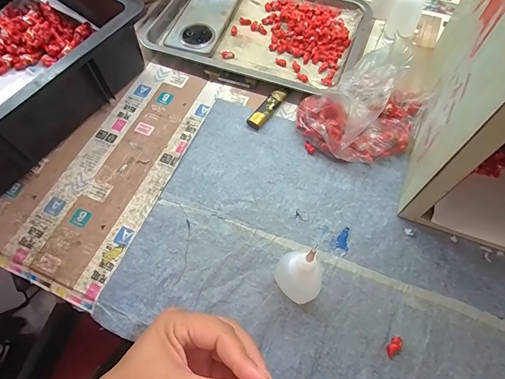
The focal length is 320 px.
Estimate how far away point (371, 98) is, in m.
0.328
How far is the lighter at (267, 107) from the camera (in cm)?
42.5
